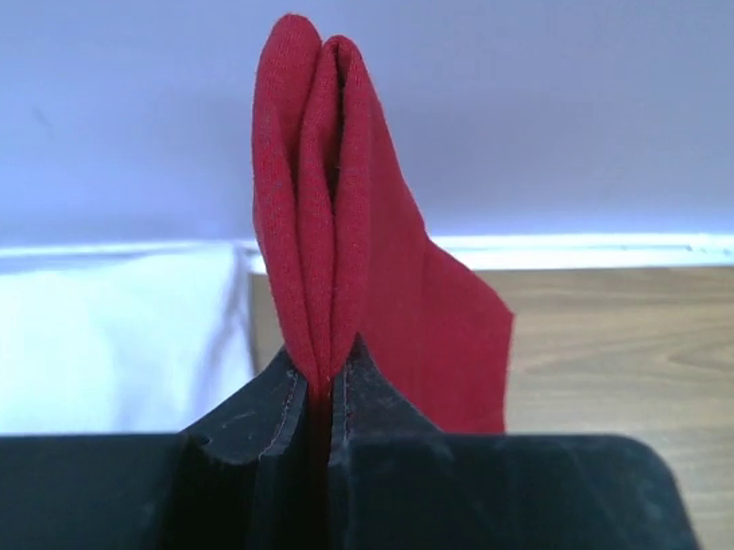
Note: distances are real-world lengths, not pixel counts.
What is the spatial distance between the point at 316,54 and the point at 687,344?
33.5cm

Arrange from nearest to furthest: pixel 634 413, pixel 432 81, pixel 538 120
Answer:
pixel 432 81, pixel 538 120, pixel 634 413

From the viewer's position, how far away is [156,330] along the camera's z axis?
31.5 centimetres

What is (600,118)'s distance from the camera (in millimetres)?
241

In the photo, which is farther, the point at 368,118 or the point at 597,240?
the point at 597,240

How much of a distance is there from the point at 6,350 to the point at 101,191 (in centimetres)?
11.9

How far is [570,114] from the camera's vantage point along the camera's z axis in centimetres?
23.7

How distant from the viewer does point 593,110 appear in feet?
0.77

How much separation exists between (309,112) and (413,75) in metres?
0.10

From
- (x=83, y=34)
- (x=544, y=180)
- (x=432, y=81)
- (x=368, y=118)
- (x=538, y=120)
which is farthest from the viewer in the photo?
(x=544, y=180)

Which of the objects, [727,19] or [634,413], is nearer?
[727,19]

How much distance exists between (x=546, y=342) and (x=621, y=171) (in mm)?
118

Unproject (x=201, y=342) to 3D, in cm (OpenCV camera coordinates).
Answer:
(-10.0, 4.1, 31.3)

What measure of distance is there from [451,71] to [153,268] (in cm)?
22.0

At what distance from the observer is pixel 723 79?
219 mm

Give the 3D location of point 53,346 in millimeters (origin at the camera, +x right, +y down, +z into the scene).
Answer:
(-190, 43, 309)

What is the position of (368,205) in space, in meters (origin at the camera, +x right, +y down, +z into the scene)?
(0.000, -0.015, 0.117)

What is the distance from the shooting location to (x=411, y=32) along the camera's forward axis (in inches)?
7.31

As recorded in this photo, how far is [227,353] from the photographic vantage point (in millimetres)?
311

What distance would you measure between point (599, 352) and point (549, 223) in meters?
0.09

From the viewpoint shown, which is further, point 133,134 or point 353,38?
point 133,134

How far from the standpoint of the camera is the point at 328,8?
173mm

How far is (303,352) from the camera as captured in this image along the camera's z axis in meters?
0.10
